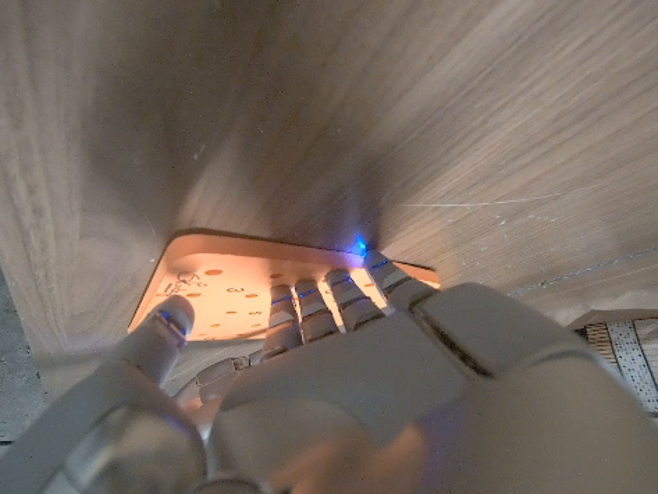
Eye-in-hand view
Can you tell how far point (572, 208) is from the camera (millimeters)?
169
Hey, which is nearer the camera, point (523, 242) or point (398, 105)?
point (398, 105)
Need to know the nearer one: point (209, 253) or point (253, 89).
point (253, 89)
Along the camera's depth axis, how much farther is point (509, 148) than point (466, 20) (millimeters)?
43
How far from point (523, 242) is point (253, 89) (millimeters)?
193
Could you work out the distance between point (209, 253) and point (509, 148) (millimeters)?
119
